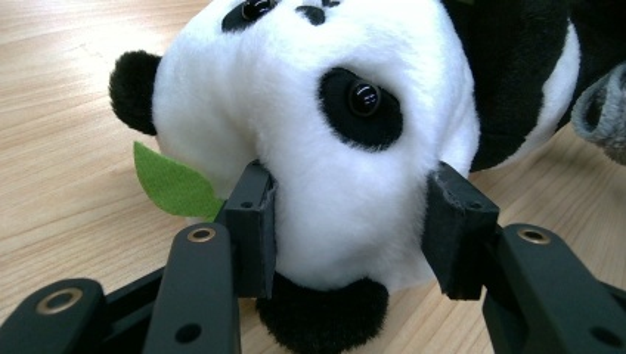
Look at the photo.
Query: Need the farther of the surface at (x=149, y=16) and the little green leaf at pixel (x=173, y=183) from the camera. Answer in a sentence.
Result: In terms of distance to the camera, between the surface at (x=149, y=16) and the little green leaf at pixel (x=173, y=183) the larger belongs to the surface at (x=149, y=16).
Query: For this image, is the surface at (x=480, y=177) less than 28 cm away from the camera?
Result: Yep.
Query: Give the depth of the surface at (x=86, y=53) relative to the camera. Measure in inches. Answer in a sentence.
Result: From where the picture was taken, the surface at (x=86, y=53) is about 7.9 in away.
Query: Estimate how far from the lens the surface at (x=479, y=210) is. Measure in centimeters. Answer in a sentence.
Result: The camera is separated from the surface at (x=479, y=210) by 6.5 cm.
